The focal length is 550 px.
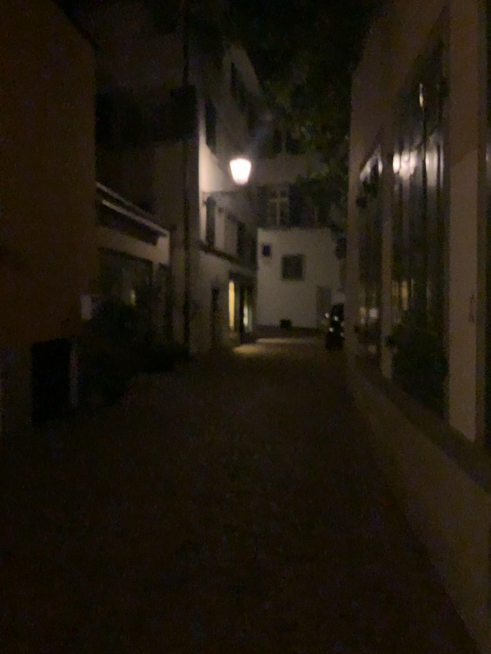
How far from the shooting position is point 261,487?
447cm

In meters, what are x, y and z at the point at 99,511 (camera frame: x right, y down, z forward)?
(-1.04, 1.37, 3.97)

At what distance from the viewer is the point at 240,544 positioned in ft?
11.3

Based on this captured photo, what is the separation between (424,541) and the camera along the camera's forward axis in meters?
3.31

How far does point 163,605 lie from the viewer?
2793 millimetres

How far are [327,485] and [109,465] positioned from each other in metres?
1.94

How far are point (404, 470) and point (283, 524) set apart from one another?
3.21 feet

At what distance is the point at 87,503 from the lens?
410cm

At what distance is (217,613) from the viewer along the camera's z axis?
8.89 feet

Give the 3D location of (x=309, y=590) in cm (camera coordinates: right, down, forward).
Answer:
(34, 142, 290)

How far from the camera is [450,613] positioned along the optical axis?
2.65m

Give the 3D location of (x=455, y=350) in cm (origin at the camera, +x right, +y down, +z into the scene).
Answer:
(108, 15, 283)

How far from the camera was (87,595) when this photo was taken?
2895 millimetres

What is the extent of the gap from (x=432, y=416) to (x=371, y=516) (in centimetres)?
108

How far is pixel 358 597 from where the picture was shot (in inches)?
111
